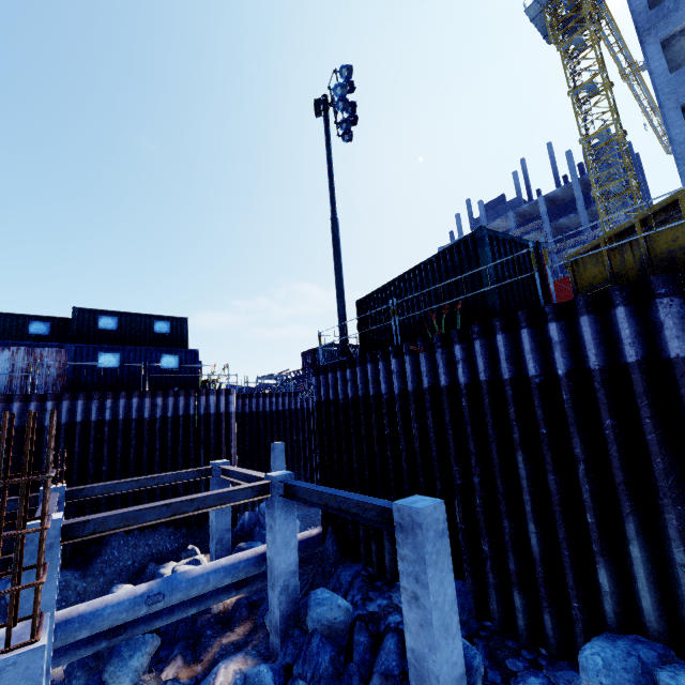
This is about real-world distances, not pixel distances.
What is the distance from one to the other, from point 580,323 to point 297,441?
21.8 meters

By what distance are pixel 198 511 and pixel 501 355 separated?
25.3 ft

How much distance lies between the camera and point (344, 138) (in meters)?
15.3

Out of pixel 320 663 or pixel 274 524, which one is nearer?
pixel 320 663

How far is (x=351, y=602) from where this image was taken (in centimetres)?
852

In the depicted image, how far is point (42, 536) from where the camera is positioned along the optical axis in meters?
2.79

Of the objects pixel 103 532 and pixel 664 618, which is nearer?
pixel 664 618

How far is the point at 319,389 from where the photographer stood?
12227mm

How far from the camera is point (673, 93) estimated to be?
55.7 ft

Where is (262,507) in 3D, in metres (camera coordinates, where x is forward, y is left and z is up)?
(17.05, 3.97, -8.23)

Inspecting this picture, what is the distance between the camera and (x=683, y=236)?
5992 millimetres

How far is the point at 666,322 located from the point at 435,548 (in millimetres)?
4809

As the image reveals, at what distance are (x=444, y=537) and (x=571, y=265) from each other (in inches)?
274

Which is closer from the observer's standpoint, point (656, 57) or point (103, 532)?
point (103, 532)

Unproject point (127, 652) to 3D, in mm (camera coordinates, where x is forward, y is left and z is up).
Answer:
(8734, 5473, -7902)

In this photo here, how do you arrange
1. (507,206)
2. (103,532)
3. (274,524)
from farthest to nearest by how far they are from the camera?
(507,206) > (274,524) > (103,532)

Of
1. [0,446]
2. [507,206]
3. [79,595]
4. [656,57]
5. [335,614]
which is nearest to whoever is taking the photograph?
[0,446]

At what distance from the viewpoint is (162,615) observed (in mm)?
9172

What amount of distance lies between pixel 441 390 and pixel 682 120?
806 inches

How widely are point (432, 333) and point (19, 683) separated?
30.6ft

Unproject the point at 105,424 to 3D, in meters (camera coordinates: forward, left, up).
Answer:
(14.98, 10.37, -3.58)

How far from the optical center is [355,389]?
10.6 meters

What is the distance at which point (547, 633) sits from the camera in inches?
235
